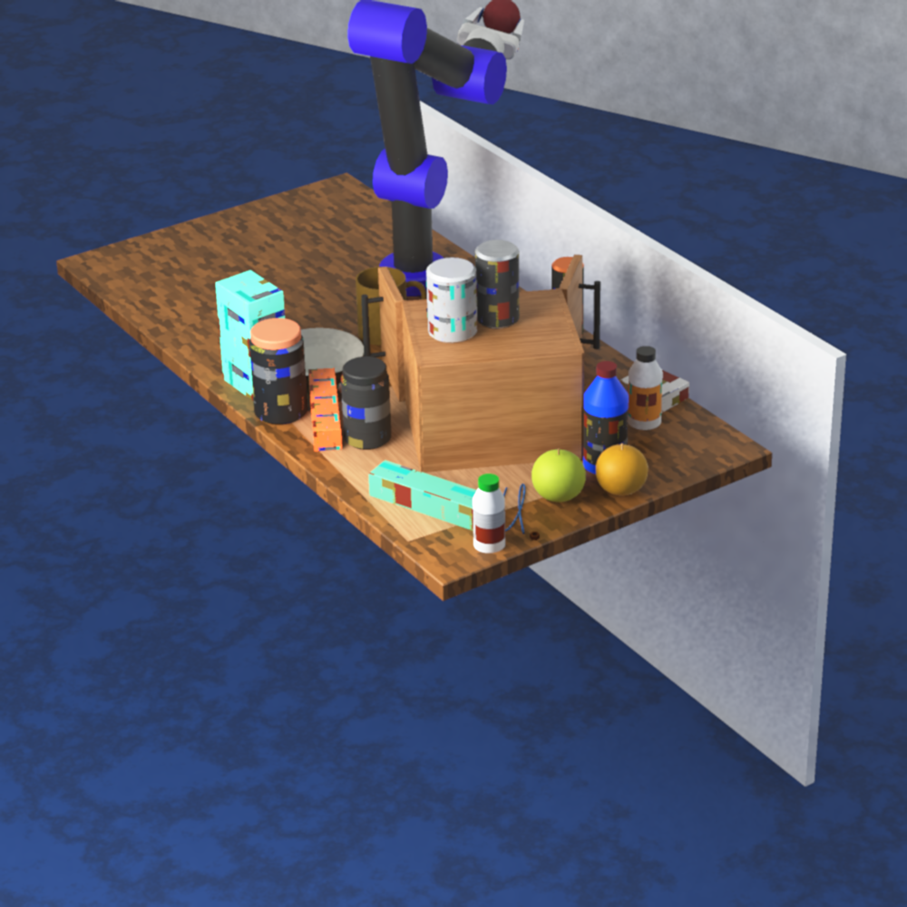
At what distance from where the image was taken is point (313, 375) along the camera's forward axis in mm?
3881

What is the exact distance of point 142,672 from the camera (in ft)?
14.635

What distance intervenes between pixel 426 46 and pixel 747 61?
2434mm

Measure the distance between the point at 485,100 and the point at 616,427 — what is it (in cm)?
73.1

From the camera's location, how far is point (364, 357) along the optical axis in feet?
12.273

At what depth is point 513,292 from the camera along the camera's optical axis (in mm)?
3673

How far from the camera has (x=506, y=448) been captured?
3698mm

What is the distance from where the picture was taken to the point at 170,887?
396.8 centimetres

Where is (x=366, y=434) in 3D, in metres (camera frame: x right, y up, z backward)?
(-0.133, 0.029, -3.739)

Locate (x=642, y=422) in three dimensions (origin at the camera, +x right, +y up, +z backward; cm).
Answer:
(29.4, 4.9, -378.7)

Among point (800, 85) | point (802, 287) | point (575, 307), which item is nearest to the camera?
point (575, 307)

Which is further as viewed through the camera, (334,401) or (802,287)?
(802,287)

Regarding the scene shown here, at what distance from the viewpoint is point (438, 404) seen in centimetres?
364.1

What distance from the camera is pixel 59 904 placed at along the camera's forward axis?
155.06 inches

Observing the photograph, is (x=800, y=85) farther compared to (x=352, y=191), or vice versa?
(x=800, y=85)

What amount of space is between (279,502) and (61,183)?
1639 millimetres

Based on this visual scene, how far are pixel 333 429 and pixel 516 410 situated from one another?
11.45 inches
